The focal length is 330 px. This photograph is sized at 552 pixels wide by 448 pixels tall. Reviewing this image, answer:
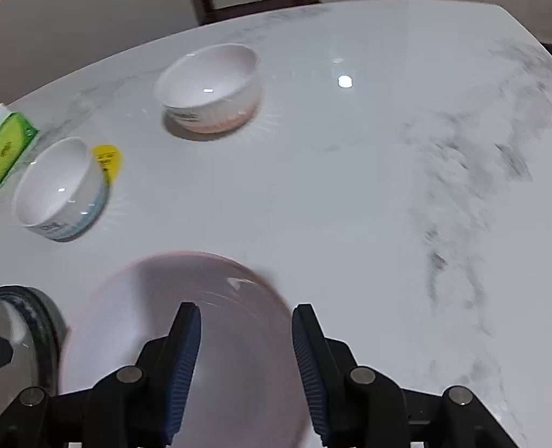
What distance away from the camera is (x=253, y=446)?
183 millimetres

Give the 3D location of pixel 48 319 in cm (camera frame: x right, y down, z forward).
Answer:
(-20.4, 8.8, 24.1)

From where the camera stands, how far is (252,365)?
8.34 inches

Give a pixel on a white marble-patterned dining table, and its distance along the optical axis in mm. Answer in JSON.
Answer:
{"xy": [439, 195], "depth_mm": 265}

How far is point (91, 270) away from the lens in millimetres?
289

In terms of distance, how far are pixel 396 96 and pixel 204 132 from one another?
0.21m

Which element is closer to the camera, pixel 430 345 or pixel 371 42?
pixel 430 345

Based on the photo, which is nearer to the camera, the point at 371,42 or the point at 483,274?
the point at 483,274

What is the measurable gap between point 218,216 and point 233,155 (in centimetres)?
7.1

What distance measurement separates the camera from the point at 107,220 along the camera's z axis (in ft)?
1.04

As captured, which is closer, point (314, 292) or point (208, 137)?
point (314, 292)

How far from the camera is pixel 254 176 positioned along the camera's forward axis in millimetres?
309

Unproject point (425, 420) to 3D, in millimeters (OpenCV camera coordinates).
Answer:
(37, 47, 64)

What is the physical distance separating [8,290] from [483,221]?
470 millimetres

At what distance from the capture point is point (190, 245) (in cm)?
28.4

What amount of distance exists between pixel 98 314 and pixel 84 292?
0.12 metres

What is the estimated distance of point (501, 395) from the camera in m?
0.18

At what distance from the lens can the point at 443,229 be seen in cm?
24.9
